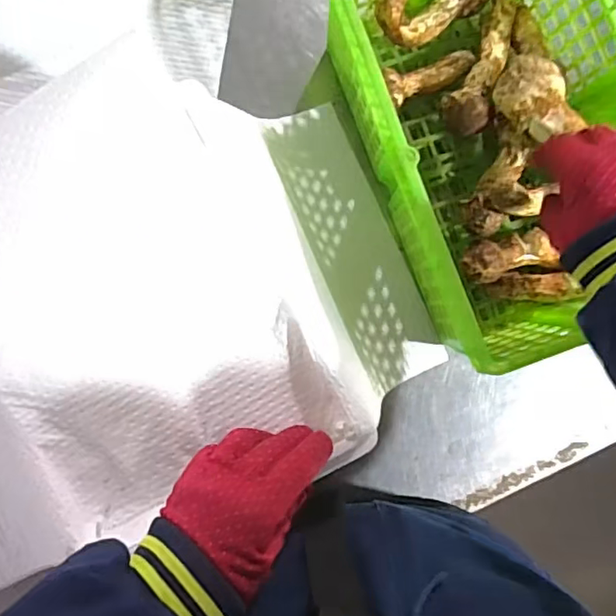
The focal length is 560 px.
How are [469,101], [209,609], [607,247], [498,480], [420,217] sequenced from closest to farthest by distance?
[209,609] → [607,247] → [420,217] → [469,101] → [498,480]

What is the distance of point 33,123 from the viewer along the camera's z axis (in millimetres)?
370

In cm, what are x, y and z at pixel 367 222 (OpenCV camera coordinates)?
(5.6, -8.0, 52.7)

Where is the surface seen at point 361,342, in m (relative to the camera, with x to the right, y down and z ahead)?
(0.047, 0.030, 0.496)

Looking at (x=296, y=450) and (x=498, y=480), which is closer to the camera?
(x=296, y=450)

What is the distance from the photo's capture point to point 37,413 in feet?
1.224

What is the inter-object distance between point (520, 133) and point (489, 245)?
96 mm

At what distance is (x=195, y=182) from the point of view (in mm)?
406

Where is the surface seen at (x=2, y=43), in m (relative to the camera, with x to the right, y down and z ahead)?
(-0.271, -0.235, 0.485)

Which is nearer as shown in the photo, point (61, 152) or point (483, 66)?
point (61, 152)

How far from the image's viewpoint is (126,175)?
386 mm

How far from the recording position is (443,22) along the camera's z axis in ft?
1.628

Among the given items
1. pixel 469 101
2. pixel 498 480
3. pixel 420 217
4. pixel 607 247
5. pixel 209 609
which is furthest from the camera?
pixel 498 480

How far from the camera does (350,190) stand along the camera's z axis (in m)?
0.525

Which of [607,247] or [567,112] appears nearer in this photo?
[607,247]

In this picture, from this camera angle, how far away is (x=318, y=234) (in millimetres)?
503

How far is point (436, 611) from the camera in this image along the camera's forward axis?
312mm

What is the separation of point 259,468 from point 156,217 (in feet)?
0.619

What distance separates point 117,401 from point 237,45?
351 millimetres

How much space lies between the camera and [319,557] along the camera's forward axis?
378 millimetres

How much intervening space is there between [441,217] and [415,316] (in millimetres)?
95

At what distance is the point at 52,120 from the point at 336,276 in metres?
0.258

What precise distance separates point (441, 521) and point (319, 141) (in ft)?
1.127
